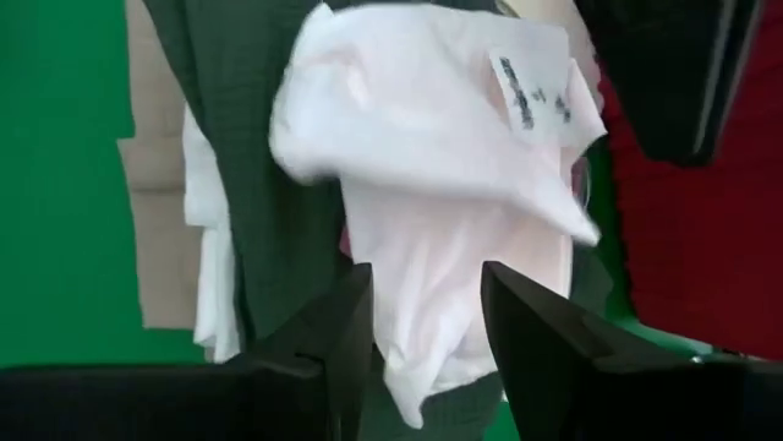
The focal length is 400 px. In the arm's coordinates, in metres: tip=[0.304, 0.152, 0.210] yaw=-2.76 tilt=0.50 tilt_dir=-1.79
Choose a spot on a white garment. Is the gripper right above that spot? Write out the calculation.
White garment: at (395, 120)
Going straight down, the gripper lands at: (323, 255)
Offset right in the picture: about 0.009 m
Offset up in the picture: about 0.063 m
Picture right, in the arm's axes = (cos(yaw), sin(yaw)) = (cos(-2.76), sin(-2.76)) = (-0.928, -0.372)
Picture up, in the arm's axes = (-sin(yaw), cos(yaw)) = (0.372, -0.928)
Move = offset right * picture right + offset up * picture up = 0.009 * (-0.928, -0.372) + 0.063 * (0.372, -0.928) = (0.015, -0.062) m
Target = tip + move = (0.304, 0.152) + (0.015, -0.062) = (0.319, 0.090) m
Distance to move = sqrt(0.015^2 + (-0.062)^2) = 0.064 m
Lined up (within 0.02 m)? 0.064 >= 0.02, so no
